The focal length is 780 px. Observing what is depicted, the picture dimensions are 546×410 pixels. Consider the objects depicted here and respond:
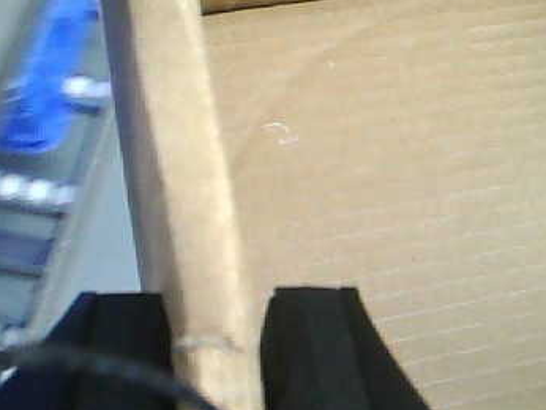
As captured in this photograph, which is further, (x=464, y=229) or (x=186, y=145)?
(x=464, y=229)

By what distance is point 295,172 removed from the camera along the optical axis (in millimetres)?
309

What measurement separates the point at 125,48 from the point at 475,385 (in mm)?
235

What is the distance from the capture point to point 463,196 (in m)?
0.320

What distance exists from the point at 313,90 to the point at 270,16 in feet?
0.127

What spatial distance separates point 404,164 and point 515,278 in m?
0.058

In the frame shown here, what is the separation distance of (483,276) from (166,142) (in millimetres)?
242

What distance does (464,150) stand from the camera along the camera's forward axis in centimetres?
32.7

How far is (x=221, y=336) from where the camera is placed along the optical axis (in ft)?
0.289

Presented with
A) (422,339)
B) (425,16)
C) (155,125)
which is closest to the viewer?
(155,125)

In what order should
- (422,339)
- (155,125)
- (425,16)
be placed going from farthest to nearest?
(425,16)
(422,339)
(155,125)

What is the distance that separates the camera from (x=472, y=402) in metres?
0.293

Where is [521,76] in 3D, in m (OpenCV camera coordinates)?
(0.107, -0.056, 0.345)

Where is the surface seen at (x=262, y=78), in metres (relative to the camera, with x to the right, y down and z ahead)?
(-0.004, -0.053, 0.322)

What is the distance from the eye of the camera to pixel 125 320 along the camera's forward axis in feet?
0.318

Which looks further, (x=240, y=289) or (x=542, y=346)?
(x=542, y=346)

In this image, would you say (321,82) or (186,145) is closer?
(186,145)

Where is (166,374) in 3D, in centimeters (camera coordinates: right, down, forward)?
(-1.2, 1.9, 9.2)

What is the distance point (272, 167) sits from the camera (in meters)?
0.309

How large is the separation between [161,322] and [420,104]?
9.91 inches

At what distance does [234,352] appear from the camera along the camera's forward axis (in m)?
0.089

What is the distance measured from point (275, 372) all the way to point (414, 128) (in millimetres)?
244

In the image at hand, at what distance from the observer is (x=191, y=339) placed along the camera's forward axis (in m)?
0.088
